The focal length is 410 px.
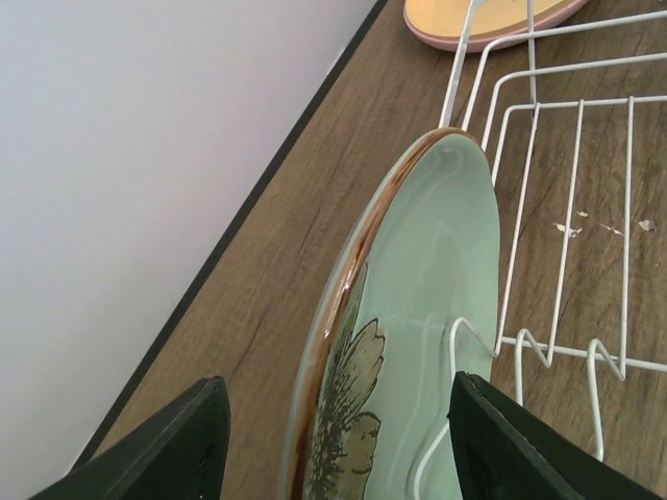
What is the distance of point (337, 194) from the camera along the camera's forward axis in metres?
0.389

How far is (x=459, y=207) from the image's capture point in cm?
17.1

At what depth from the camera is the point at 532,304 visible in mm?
265

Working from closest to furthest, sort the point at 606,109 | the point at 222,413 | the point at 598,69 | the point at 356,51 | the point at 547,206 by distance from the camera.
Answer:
the point at 222,413, the point at 547,206, the point at 606,109, the point at 598,69, the point at 356,51

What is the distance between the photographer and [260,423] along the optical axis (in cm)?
30.2

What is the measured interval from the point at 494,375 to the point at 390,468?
12.6cm

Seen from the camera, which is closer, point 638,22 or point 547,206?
point 547,206

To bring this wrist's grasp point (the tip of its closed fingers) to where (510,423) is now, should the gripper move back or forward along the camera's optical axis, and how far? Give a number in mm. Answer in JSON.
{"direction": "back", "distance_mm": 27}

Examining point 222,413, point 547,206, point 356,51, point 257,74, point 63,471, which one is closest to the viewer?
point 222,413

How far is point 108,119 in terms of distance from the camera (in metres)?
0.336

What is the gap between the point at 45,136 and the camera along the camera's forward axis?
0.303 m

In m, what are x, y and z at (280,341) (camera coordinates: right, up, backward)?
(-0.046, -0.071, -0.331)

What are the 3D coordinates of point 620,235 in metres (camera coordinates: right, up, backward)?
(0.185, 0.012, -0.264)

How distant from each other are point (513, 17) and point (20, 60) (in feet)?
1.373

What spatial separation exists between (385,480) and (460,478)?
0.071 metres

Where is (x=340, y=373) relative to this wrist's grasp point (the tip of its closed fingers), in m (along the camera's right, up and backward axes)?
(0.000, 0.002, -0.015)

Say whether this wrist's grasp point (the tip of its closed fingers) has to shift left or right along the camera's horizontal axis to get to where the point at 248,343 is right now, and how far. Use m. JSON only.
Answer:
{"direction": "left", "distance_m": 0.076}

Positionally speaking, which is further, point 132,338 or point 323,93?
point 323,93

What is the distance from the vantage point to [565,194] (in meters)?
0.295

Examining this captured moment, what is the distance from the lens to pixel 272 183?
436 mm

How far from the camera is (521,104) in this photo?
1.158 feet

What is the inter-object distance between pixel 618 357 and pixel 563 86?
0.234m

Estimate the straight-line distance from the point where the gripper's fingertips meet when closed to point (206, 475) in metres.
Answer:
0.032

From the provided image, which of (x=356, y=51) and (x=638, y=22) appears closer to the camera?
(x=638, y=22)

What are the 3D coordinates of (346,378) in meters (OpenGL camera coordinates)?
(0.002, -0.035, -0.114)

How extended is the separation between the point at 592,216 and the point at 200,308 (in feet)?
1.091

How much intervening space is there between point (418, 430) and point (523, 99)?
0.307 m
